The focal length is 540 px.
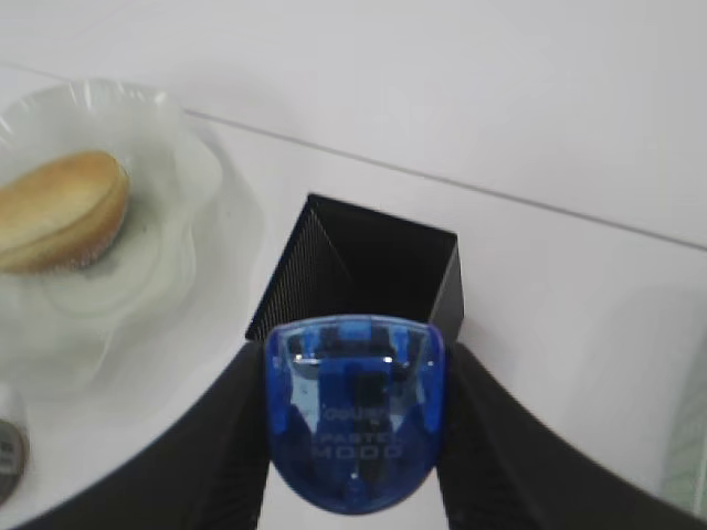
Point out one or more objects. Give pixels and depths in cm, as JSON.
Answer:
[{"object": "blue pencil sharpener", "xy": [355, 410], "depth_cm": 10.5}]

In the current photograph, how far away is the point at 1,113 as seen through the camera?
38.5 cm

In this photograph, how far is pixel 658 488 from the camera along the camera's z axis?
26.5cm

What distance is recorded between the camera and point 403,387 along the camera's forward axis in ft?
0.342

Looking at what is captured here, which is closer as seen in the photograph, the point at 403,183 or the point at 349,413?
the point at 349,413

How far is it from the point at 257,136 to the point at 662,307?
0.289 m

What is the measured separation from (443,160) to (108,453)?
28.1 centimetres

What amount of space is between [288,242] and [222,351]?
13.4 centimetres

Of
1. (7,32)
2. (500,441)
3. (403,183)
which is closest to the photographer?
(500,441)

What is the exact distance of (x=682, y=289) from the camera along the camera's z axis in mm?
300

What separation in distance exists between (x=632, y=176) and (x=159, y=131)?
310 millimetres

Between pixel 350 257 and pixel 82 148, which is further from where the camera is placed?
pixel 82 148

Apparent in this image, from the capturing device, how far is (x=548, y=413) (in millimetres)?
290

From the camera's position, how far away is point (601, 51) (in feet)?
1.214

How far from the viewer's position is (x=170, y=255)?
379 millimetres

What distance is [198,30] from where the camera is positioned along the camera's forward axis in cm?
46.7

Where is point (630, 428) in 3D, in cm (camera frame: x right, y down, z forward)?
(14.0, 9.4, 27.8)

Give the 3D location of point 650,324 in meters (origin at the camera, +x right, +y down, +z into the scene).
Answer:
(0.160, 0.043, 0.296)
